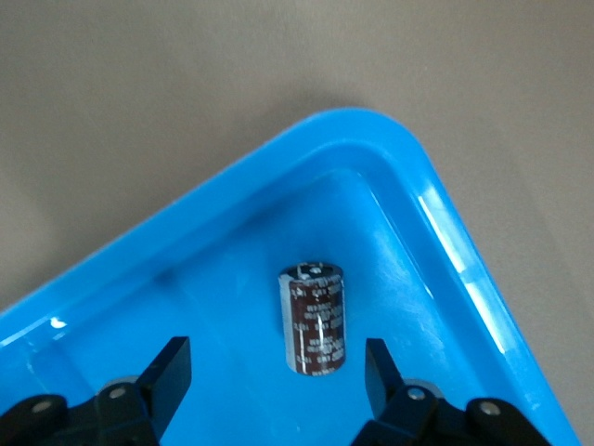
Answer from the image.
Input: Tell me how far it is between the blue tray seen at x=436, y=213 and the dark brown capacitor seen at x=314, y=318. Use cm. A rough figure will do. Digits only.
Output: 7
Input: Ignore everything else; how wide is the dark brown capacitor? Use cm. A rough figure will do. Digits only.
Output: 3
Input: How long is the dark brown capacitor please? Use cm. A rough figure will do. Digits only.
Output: 5
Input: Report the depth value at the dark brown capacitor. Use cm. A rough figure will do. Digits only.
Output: 16
